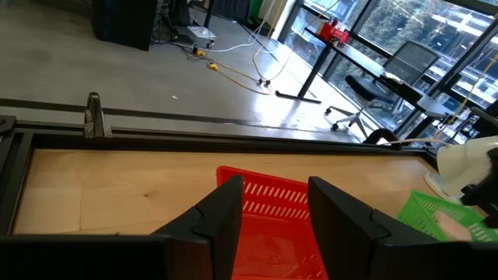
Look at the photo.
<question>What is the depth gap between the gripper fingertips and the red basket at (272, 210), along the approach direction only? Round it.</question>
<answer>0.16 metres.</answer>
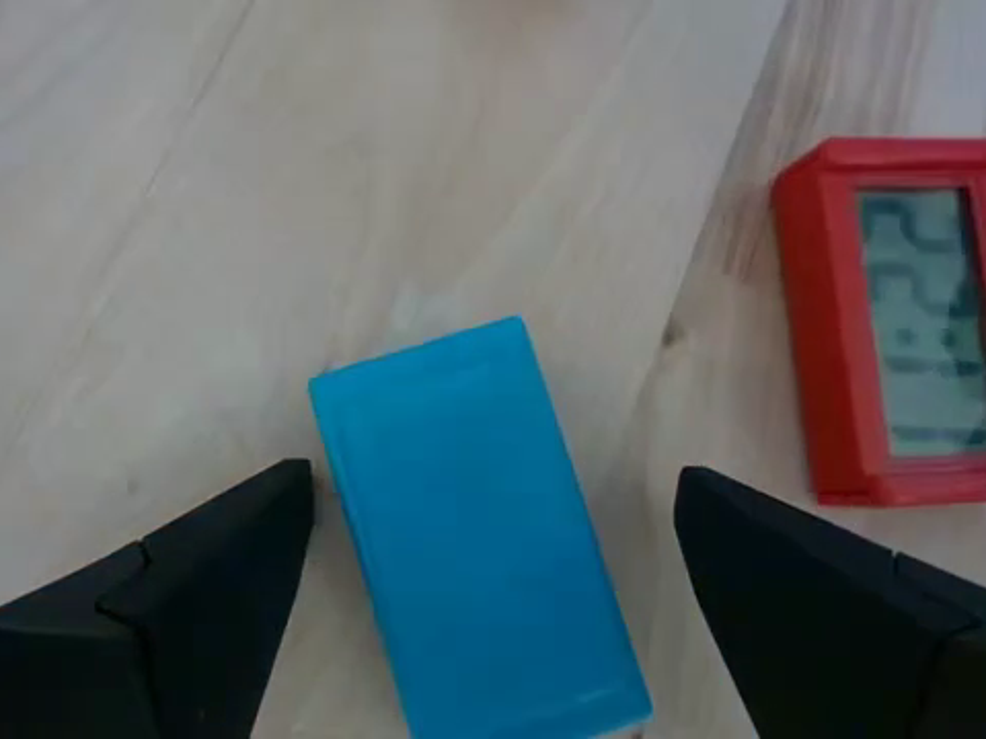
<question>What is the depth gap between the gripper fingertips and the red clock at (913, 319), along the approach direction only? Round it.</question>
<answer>0.01 metres.</answer>
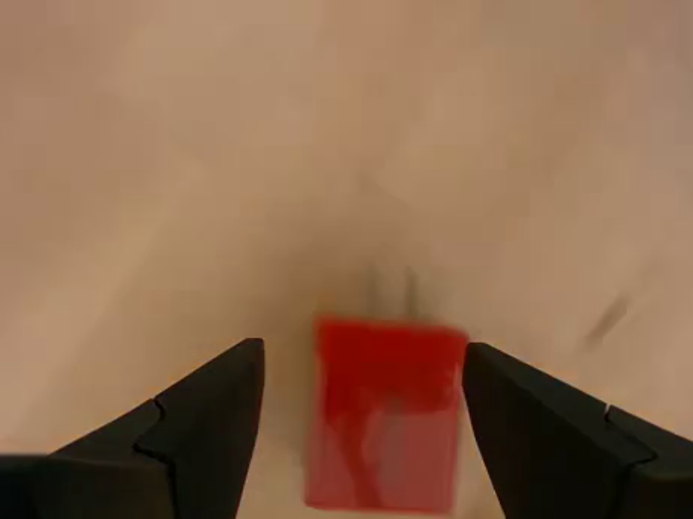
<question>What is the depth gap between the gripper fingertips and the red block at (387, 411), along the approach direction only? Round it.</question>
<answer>0.02 metres.</answer>
